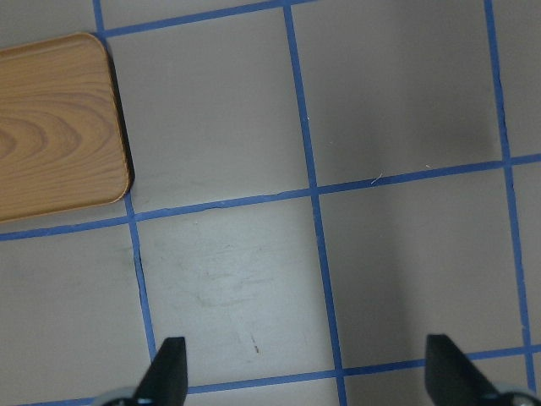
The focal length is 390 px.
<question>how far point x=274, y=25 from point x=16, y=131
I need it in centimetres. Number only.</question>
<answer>36.4</answer>
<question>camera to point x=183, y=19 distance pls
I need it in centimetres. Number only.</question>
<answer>49.6</answer>
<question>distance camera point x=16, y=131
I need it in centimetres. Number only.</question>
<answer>51.3</answer>
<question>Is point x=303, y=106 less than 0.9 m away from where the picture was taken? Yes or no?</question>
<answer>Yes</answer>
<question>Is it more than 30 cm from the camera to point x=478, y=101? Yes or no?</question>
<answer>Yes</answer>
